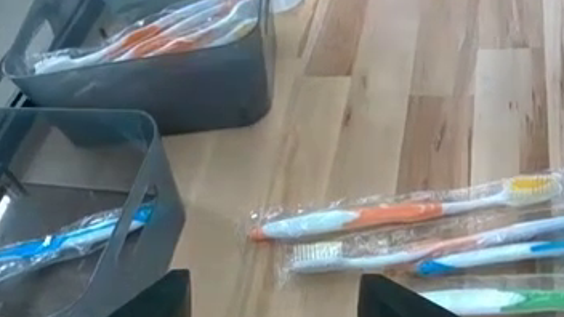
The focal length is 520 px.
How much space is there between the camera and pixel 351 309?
294 millimetres

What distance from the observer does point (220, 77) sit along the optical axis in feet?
1.20

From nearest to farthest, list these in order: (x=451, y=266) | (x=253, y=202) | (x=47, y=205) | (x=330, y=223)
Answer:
1. (x=451, y=266)
2. (x=330, y=223)
3. (x=253, y=202)
4. (x=47, y=205)

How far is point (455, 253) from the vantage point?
0.991 ft

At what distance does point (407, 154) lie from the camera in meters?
0.36

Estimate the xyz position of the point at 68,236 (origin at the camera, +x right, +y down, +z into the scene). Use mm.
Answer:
(-148, 53, 343)

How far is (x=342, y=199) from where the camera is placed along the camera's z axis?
0.35m

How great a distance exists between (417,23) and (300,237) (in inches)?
8.60

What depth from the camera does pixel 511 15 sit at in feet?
1.42

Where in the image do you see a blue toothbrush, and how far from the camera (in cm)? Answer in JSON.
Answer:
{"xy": [40, 248], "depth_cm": 33.7}

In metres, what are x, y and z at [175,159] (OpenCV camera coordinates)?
(-0.083, 0.001, 0.396)

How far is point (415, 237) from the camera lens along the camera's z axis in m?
0.32

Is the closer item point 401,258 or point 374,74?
point 401,258

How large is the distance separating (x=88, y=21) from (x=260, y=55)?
20.1 cm

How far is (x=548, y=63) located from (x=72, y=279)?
36.5 cm

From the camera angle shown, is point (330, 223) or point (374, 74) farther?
point (374, 74)

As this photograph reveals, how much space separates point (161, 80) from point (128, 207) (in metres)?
0.13

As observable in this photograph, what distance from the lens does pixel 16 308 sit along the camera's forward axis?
1.076 feet
